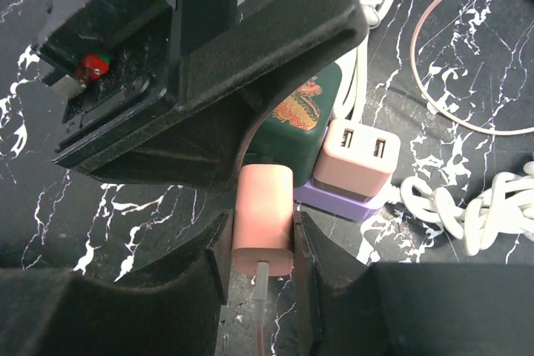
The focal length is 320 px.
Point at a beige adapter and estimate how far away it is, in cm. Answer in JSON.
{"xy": [357, 161], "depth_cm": 16.7}
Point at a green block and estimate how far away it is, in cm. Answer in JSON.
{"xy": [287, 141], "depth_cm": 15.7}
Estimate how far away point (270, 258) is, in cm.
13.7
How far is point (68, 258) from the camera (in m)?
0.254
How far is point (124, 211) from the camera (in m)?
0.256
